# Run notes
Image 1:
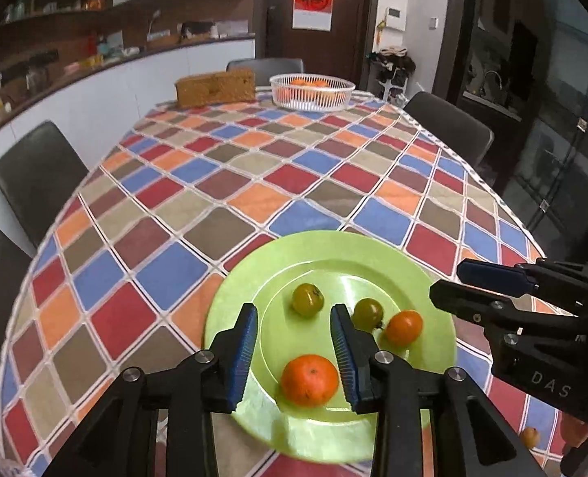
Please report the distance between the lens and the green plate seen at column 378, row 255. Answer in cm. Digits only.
25.2
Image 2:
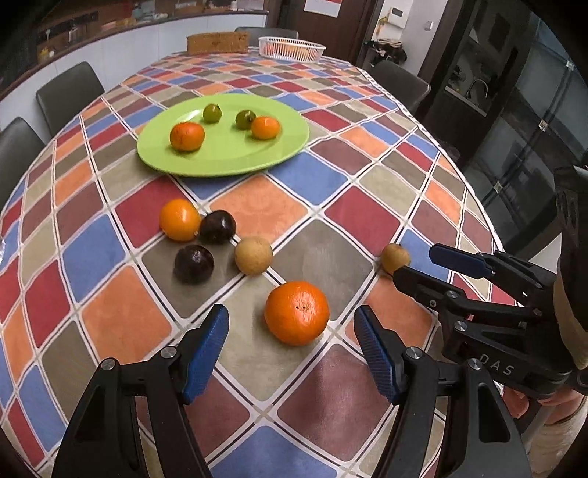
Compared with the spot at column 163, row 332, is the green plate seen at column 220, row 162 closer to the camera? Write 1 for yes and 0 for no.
0
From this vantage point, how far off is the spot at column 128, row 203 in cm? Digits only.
18.0
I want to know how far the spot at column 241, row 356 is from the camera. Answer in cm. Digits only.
13.4
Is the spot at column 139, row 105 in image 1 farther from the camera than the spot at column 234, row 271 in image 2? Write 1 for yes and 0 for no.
1
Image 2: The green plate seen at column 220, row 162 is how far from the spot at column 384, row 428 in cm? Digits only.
27.7
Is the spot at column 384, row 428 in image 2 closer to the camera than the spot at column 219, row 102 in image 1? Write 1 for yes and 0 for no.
1
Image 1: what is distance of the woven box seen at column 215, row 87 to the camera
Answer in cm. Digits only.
64.4
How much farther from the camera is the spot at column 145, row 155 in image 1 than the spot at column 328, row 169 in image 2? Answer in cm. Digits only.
19.2
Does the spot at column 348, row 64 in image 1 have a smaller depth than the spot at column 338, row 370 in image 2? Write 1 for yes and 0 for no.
0
